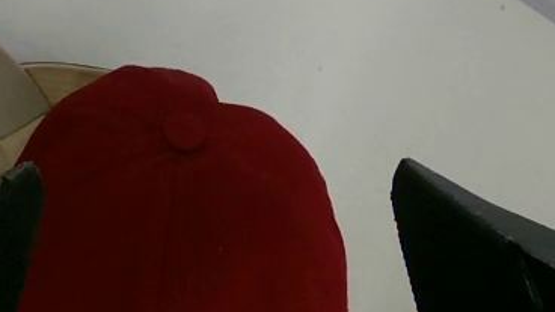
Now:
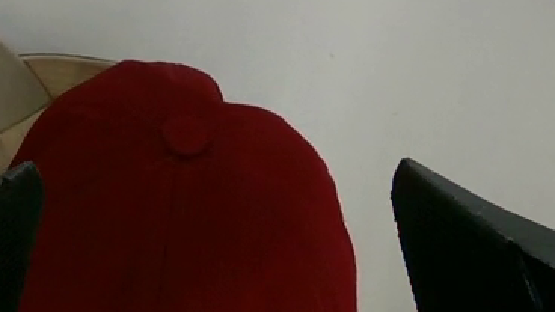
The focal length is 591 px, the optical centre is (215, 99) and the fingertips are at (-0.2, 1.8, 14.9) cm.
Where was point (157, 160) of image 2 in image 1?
[156, 155]
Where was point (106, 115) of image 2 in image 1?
[108, 114]
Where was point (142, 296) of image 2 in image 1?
[144, 282]
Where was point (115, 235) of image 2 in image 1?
[118, 226]
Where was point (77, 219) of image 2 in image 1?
[82, 211]
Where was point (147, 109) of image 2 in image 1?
[146, 109]
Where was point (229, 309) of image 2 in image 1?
[227, 294]
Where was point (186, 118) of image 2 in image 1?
[184, 115]
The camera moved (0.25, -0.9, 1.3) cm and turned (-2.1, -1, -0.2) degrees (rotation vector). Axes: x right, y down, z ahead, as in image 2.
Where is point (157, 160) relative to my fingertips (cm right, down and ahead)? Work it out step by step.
Same point in image 1: (156, 155)
Lens distortion: small
Corrected for the turn = (156, 155) rotated by (2.1, 1, 0.2) degrees = (166, 133)
Shift in y = 133 − 160 = -27 px
Pixels from centre = 133 − 99 = 34 px
Depth = (focal length × move down − pixels from centre × move ahead) ÷ shift = (591 × (-0.9) − 34 × 1.3) ÷ (-27) = (-531.9 − 44.2) ÷ (-27) = -576.1 ÷ (-27) = 21.3 cm
Right of the camera = (x − centre x) × depth ÷ focal length = (157 − 215) × 21.3 ÷ 591 = -2.1 cm
Down from the camera = (y − centre y) × depth ÷ focal length = (160 − 99) × 21.3 ÷ 591 = 2.2 cm
Offset = (right, down, depth) − fingertips = (-2.1, 2.2, 21.3) − (-0.2, 1.8, 14.9) = (-1.9, 0.4, 6.4) cm
Between the fingers? no
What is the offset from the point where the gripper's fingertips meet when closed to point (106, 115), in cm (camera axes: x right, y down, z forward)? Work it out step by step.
Same point in image 1: (108, 114)
Lens distortion: small
Corrected for the turn = (108, 114) rotated by (2.1, 1, 0.2) degrees = (119, 92)
Shift in y = 92 − 115 = -23 px
Pixels from centre = 92 − 99 = -7 px
Depth = (focal length × move down − pixels from centre × move ahead) ÷ shift = (591 × (-0.9) − (-7) × 1.3) ÷ (-23) = (-531.9 − (-9.1)) ÷ (-23) = -522.8 ÷ (-23) = 22.7 cm
Right of the camera = (x − centre x) × depth ÷ focal length = (106 − 215) × 22.7 ÷ 591 = -4.2 cm
Down from the camera = (y − centre y) × depth ÷ focal length = (115 − 99) × 22.7 ÷ 591 = 0.6 cm
Offset = (right, down, depth) − fingertips = (-4.2, 0.6, 22.7) − (-0.2, 1.8, 14.9) = (-4.0, -1.2, 7.8) cm
Between the fingers? no
